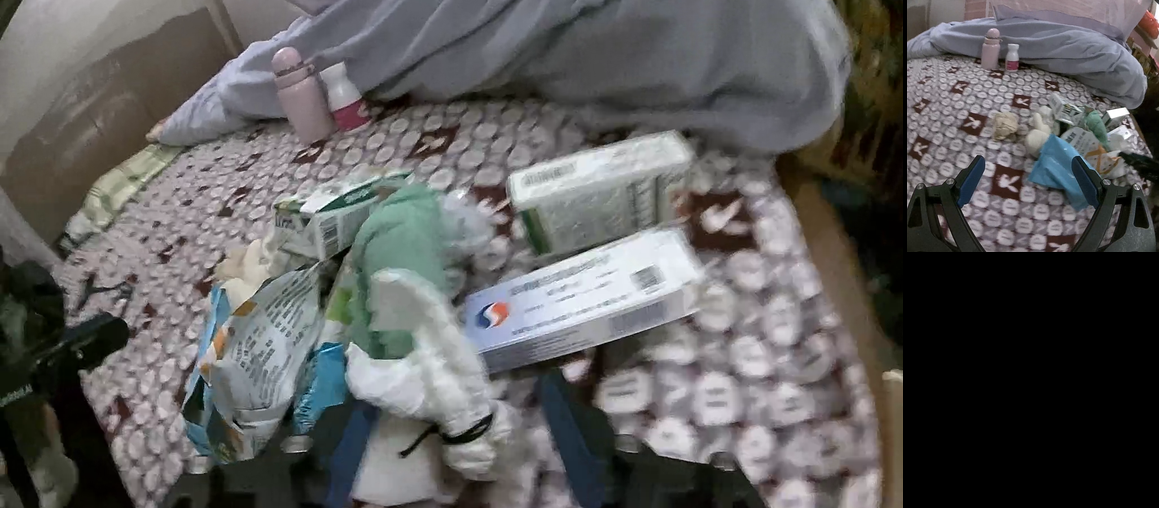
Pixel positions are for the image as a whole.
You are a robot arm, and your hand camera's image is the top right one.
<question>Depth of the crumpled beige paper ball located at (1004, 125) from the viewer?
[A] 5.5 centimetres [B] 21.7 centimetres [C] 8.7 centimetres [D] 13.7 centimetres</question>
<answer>[B]</answer>
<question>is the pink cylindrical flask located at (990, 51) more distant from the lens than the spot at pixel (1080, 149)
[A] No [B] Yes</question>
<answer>[B]</answer>
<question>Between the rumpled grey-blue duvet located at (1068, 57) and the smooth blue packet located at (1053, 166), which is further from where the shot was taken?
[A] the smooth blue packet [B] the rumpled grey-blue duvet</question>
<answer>[B]</answer>
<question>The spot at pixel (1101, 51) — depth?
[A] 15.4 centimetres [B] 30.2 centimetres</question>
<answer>[B]</answer>
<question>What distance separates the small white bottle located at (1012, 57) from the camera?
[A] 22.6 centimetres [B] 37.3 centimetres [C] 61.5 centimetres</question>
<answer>[B]</answer>
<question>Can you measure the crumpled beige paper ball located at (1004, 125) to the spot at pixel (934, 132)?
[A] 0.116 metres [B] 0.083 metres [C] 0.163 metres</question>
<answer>[C]</answer>
